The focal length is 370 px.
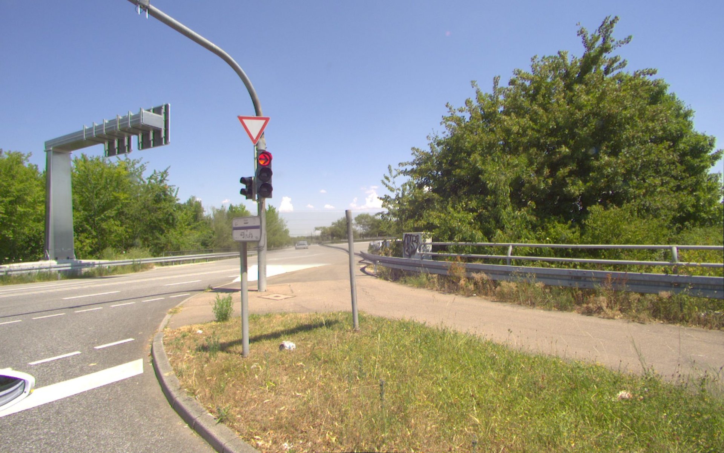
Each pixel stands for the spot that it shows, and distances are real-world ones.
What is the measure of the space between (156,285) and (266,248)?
10453 mm

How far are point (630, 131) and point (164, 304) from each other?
11445 mm

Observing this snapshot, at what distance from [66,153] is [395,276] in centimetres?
2373

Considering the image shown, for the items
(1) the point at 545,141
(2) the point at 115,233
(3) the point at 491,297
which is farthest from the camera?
(2) the point at 115,233

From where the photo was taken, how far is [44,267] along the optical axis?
2050 cm

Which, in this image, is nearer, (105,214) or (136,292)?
(136,292)

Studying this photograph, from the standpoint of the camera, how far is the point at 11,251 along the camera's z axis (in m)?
22.7

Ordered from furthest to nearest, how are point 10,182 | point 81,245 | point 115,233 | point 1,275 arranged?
point 115,233 → point 81,245 → point 10,182 → point 1,275

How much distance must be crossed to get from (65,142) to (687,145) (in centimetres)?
2952

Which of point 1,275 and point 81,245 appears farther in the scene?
point 81,245

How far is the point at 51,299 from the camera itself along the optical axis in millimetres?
10129

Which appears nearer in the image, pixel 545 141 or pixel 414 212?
pixel 545 141

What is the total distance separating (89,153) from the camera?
34.6 m

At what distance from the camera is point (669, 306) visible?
18.7 ft

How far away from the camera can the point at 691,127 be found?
409 inches

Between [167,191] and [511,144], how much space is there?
3160 centimetres

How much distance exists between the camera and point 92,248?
2853 cm

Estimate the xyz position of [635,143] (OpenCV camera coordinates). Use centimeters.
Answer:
(707, -223, 959)

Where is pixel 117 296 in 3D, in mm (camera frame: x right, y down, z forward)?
(-6745, 1661, 10169)

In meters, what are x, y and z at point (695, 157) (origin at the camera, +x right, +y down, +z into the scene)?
(9.71, -2.13, 10.78)

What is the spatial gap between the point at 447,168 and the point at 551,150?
291 centimetres

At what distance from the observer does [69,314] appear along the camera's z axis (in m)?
7.52

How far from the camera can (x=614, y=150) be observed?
9301 mm
